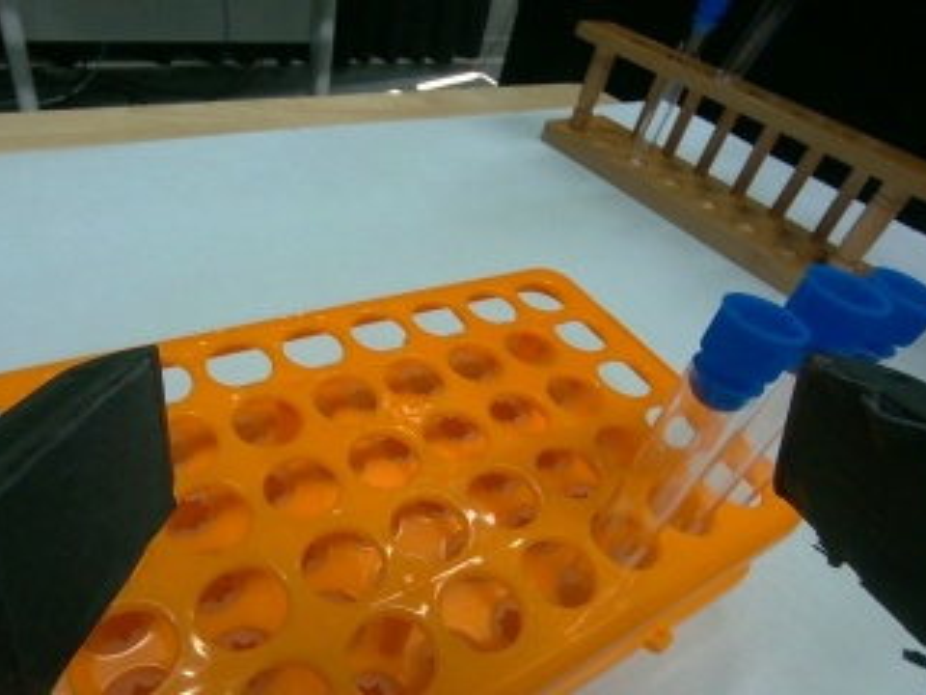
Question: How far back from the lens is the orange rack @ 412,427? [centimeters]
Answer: 17.2 centimeters

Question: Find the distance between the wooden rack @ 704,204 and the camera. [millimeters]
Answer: 412 millimeters

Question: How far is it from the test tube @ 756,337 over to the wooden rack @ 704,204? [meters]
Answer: 0.340 meters

